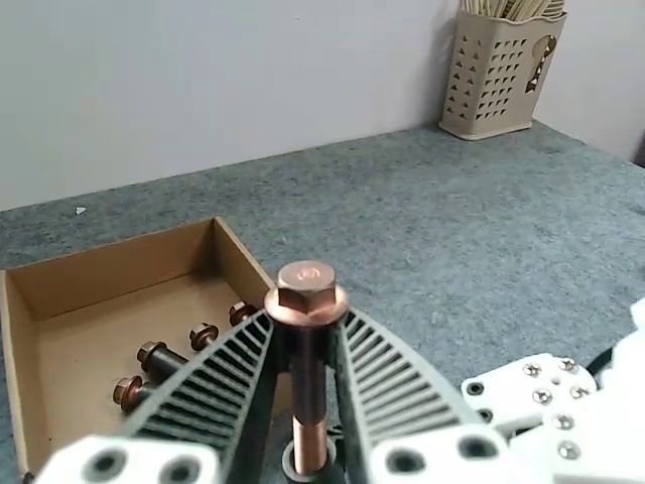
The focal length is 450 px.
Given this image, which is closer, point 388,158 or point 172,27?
point 172,27

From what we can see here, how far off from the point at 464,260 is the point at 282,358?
33.1 cm

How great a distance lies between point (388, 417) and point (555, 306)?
1.131 ft

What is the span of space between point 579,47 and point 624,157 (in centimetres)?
42.8

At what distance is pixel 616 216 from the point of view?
503 mm

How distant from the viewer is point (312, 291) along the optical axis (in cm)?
11.2

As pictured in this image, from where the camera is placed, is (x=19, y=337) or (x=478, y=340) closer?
(x=19, y=337)

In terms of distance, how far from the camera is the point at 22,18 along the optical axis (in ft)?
1.190

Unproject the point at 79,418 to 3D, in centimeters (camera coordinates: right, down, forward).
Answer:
(-14.2, 10.4, 26.6)

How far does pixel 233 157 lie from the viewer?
21.06 inches

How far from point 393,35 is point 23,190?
44.5 centimetres

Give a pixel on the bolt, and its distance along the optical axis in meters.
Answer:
[305, 293], 0.112 meters

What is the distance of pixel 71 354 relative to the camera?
302 mm

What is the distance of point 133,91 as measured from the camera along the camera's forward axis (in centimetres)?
43.9

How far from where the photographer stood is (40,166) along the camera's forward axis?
1.409 feet

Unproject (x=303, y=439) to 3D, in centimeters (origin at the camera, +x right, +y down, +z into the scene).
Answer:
(-0.5, 5.7, 13.2)

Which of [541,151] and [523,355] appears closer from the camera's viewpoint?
[523,355]

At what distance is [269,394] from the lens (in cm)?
10.8
